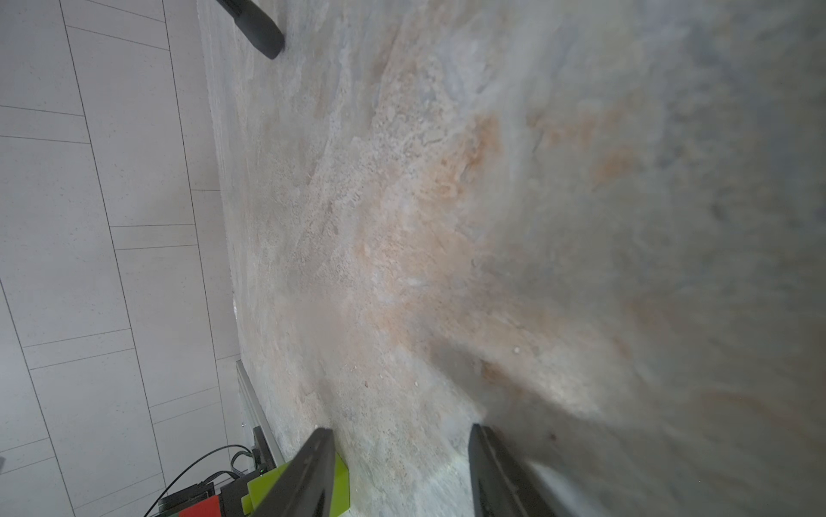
Exercise: find the lateral displacement from the fingertips to the lime-green block near 342,487. Roughly is fine. left: 0.04 m
In this camera frame, is the lime-green block near 342,487 above or below where the gripper is pointing, i.e. should it move up or down? down
How far to go forward till I'm level with the lime-green block near 342,487? Roughly is fine. about 0.05 m
